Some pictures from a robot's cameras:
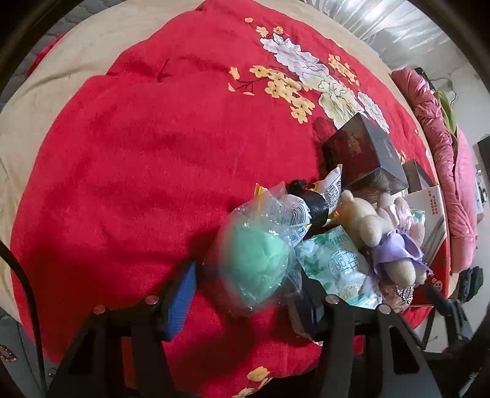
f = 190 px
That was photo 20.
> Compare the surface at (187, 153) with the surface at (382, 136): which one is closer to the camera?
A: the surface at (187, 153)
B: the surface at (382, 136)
A
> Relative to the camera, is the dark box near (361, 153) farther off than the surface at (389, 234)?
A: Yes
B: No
A
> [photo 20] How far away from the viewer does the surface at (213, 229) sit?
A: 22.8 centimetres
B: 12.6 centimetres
B
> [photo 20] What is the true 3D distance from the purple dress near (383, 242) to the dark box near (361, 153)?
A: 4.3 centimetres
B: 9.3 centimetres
B
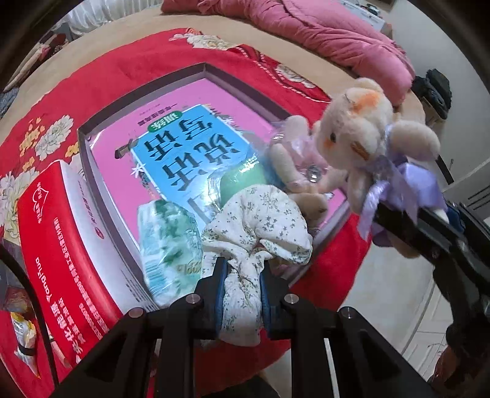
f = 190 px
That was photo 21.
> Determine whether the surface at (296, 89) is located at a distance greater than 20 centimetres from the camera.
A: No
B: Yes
B
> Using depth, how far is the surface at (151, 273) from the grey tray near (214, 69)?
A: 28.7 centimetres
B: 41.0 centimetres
A
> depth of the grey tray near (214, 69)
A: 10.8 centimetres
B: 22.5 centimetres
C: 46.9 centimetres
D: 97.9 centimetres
B
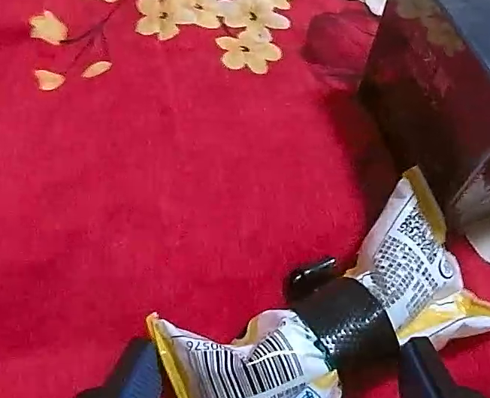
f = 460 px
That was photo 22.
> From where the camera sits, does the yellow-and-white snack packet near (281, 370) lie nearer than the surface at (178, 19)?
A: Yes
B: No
A
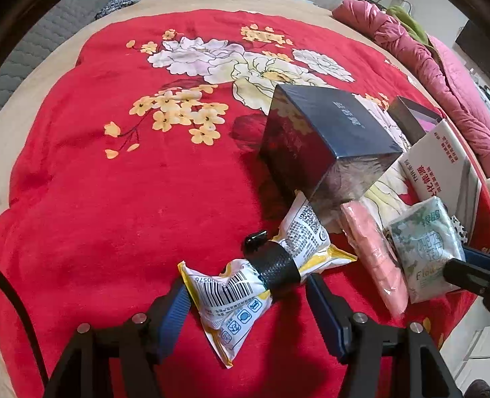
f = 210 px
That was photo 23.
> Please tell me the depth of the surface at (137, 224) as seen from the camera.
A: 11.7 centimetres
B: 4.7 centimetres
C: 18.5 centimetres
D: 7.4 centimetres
A
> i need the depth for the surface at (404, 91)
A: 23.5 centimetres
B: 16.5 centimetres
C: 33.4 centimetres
C
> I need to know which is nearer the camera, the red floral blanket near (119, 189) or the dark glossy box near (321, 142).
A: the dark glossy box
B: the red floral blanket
A
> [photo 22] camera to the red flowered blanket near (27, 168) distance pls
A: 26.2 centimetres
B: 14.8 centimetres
B
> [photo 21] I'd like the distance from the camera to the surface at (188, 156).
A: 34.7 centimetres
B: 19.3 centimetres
B
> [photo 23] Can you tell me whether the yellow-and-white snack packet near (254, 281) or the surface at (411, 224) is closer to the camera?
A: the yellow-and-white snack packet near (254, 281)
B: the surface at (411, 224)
A
